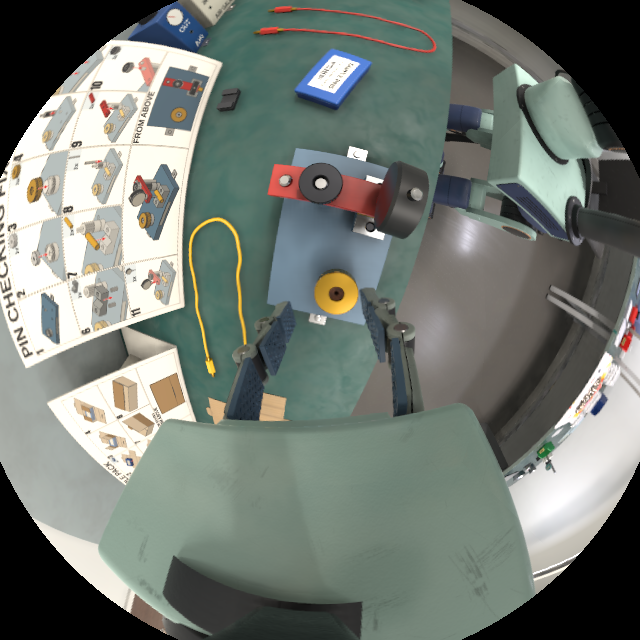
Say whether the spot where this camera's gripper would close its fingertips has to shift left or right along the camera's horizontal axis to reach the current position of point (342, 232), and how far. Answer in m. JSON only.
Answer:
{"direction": "right", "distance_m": 0.021}

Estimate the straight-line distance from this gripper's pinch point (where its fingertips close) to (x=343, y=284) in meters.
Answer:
0.062

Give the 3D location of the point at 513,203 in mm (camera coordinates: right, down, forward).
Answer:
(451, -272, 287)

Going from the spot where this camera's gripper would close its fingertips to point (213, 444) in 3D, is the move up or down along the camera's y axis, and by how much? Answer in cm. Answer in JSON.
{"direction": "down", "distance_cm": 3.4}

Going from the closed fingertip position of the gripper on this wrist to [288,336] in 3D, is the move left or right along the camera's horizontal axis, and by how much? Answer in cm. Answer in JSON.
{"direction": "left", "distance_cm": 3.0}

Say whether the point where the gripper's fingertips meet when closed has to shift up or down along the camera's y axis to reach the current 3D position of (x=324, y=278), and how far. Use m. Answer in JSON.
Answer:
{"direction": "up", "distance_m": 0.041}

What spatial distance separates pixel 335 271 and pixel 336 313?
0.153ft

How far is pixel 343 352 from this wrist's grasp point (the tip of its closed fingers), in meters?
0.165

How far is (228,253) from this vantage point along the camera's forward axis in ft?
0.868

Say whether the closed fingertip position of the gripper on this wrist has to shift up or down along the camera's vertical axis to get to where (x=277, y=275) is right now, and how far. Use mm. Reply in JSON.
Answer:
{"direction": "up", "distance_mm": 53}

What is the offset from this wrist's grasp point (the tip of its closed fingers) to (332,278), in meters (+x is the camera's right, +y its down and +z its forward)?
(0.008, -0.041, 0.046)

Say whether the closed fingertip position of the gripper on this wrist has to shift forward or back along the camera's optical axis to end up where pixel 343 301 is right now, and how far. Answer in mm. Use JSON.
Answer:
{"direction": "forward", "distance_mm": 56}

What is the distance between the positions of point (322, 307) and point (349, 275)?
4.6cm

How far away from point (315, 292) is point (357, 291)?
1.76 inches

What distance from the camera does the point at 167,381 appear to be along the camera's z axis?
34.3 centimetres

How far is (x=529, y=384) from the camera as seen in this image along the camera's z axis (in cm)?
138.1

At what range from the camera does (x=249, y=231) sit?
0.251 meters

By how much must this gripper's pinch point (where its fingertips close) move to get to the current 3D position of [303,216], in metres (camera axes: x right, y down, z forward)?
(-0.024, -0.116, 0.050)

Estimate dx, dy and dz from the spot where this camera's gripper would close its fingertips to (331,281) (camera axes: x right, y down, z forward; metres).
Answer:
(0.007, -0.038, 0.047)

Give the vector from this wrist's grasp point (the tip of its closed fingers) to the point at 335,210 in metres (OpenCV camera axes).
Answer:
(0.013, -0.121, 0.045)
